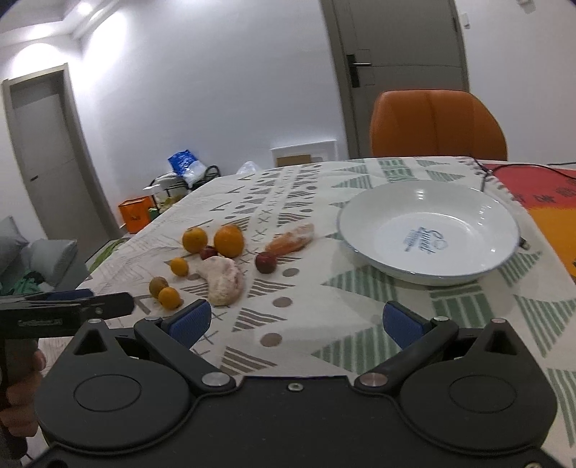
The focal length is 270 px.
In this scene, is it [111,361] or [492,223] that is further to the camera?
[492,223]

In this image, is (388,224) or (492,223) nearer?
(492,223)

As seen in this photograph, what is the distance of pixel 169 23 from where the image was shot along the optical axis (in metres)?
1.42

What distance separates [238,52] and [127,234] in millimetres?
2114

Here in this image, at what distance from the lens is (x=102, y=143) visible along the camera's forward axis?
6.974 feet

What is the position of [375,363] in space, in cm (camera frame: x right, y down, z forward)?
(5.9, 9.3, 17.7)

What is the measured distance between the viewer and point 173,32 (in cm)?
146.7

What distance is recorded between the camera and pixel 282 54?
1484 mm

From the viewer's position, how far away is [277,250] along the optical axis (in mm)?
323

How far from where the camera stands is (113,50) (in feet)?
5.14

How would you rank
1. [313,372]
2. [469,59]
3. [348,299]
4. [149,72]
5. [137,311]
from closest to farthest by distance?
[313,372], [348,299], [137,311], [469,59], [149,72]

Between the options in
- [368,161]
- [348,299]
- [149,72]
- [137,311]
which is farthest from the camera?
[149,72]

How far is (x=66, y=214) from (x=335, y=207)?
2.73 meters

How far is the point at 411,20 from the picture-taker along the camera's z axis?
45.80 inches

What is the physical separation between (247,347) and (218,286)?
0.284 ft

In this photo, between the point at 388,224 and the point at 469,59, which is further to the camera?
the point at 469,59

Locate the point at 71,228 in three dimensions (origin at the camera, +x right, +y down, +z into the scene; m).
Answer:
(-2.192, -0.096, 1.950)

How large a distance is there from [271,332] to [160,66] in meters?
2.29

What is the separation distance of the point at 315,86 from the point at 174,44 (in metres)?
1.19

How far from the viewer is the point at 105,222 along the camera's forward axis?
91.54 inches

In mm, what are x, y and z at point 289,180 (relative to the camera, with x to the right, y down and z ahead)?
(-12, -119, 553)

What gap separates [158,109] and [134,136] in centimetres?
41.5

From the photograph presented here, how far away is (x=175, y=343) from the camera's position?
2.77 inches
